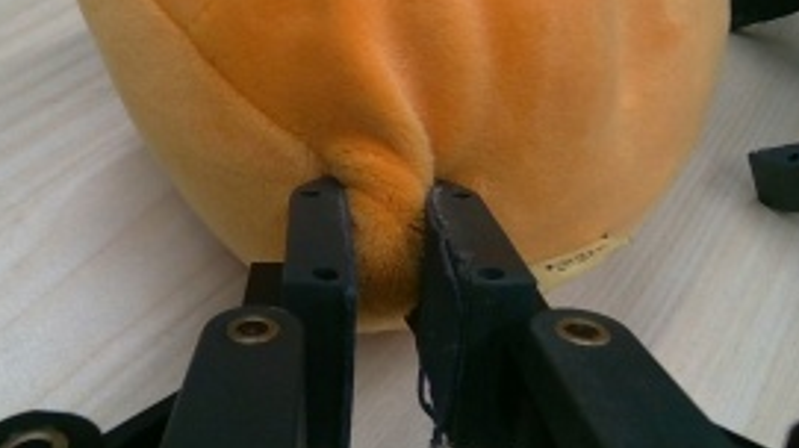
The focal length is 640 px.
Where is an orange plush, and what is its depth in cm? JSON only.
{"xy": [390, 16], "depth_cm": 8.9}
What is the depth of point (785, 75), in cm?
25.4
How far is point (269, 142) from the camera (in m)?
0.09
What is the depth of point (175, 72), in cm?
9.5
